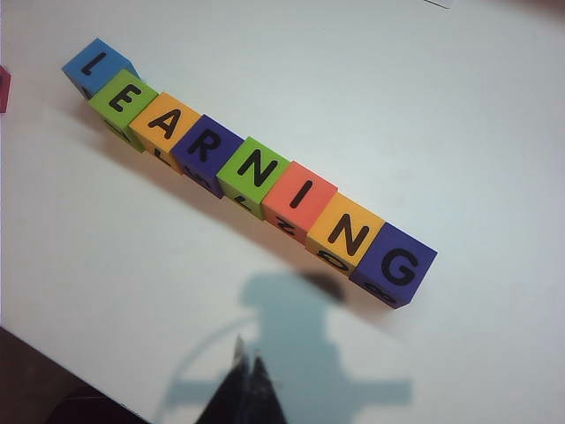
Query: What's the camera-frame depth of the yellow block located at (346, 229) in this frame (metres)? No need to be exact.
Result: Close to 0.35 metres.
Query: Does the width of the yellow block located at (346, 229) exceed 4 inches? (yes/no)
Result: No.
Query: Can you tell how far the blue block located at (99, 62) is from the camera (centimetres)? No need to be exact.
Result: Somewhere near 41 centimetres.
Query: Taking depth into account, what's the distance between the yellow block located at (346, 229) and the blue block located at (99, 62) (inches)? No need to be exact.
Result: I'd say 12 inches.
